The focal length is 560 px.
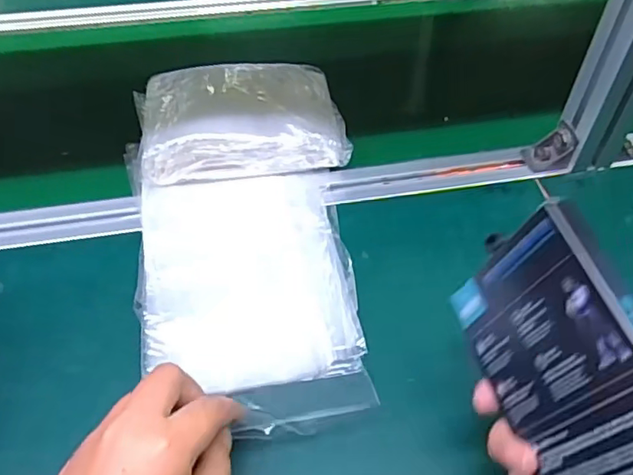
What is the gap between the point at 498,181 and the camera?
1.639 ft

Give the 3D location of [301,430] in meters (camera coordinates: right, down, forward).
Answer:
(-0.009, 0.112, 0.327)

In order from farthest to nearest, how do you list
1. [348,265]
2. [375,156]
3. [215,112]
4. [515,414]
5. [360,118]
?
[360,118] > [375,156] > [215,112] > [348,265] > [515,414]

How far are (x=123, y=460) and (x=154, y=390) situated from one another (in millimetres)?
40

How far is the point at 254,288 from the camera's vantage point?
1.342 ft

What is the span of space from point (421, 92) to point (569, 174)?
407 millimetres

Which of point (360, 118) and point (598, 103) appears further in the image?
point (360, 118)

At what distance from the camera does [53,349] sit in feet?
1.280

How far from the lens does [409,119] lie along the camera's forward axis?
0.890 m

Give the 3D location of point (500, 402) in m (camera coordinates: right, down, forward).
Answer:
(0.099, 0.089, 0.303)

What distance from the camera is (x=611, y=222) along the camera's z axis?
0.461 m

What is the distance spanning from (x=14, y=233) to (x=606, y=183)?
0.483 metres

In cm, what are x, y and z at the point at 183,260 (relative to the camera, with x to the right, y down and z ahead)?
(-9.9, 1.7, 42.0)

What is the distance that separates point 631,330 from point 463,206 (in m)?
0.254

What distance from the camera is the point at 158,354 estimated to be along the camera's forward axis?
0.361 metres

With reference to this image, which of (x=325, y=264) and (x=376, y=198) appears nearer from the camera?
(x=325, y=264)

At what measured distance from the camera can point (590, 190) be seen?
48.0cm

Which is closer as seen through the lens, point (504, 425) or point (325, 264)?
point (504, 425)

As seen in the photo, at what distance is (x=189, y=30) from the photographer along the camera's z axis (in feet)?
2.297

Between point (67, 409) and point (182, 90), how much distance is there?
0.288 m

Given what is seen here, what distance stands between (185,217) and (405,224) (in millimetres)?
179

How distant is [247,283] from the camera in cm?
41.2

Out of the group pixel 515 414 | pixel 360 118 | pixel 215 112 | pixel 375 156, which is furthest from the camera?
pixel 360 118
